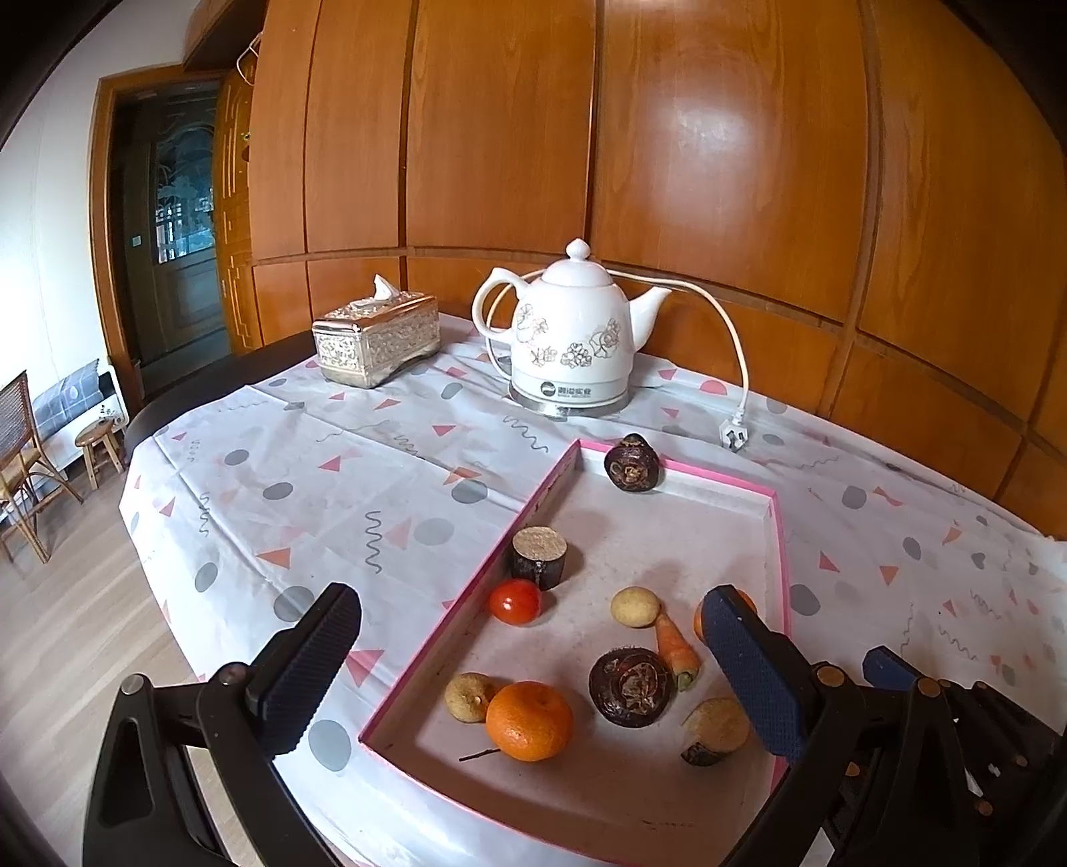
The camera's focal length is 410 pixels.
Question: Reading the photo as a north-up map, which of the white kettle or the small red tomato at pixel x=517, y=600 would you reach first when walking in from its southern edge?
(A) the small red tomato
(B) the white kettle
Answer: (A) the small red tomato

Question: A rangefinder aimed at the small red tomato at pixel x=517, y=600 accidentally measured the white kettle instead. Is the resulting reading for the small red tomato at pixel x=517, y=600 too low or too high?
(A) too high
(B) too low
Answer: (A) too high

